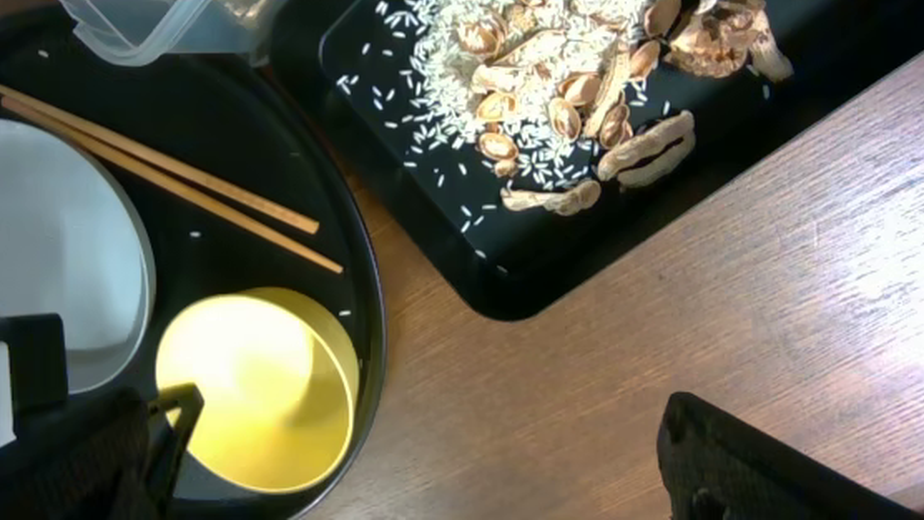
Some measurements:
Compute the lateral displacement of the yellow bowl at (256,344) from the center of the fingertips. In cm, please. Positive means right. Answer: -9.2
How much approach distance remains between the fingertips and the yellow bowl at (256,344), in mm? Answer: 203
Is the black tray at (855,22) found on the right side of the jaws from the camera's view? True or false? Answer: True
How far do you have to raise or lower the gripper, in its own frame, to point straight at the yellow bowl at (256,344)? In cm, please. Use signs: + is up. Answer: -14.0
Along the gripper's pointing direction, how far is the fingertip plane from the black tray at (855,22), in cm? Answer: 17.6
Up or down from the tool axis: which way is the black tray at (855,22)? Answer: up
